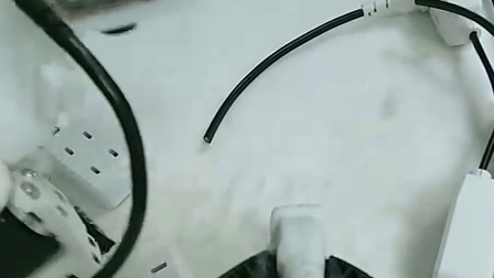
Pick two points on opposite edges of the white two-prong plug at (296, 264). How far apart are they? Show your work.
True span ≈ 1.3 cm
Edge pixels: (277, 268), (325, 260)
Span in the image = √((325 − 277)² + (268 − 260)²) = 49 px
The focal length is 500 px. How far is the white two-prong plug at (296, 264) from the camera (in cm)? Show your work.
Depth = focal length × true span / span in the image = 500 × 1.3 / 49 = 13.3 cm
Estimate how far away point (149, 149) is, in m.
0.278
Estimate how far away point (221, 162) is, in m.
0.267
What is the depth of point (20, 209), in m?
0.126
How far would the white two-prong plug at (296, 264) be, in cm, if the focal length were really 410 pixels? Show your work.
Depth = focal length × true span / span in the image = 410 × 1.3 / 49 = 10.9 cm
